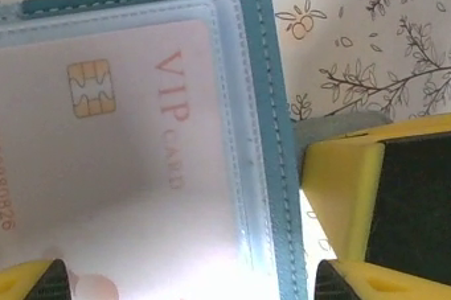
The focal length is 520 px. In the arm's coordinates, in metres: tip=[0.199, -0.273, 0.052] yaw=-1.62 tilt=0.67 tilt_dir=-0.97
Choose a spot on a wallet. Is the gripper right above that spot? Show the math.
Wallet: at (105, 132)
Going straight down, the gripper lands at: (141, 247)
Gap right in the image ≈ -0.007 m
Gap up in the image ≈ 0.026 m
Image right, in the arm's axes = (cos(yaw), sin(yaw)) = (cos(-1.62), sin(-1.62)) = (-0.049, -0.999)
Image up, in the arm's axes = (-sin(yaw), cos(yaw)) = (0.999, -0.049)
Move = gap right × image right + gap up × image up = -0.007 × (-0.049, -0.999) + 0.026 × (0.999, -0.049) = (0.026, 0.006) m
Target = tip + move = (0.199, -0.273) + (0.026, 0.006) = (0.225, -0.267) m
Length of the move = √(0.026² + 0.006²) = 0.027 m
Lined up (within 0.02 m)? 0.027 ≥ 0.02, so no
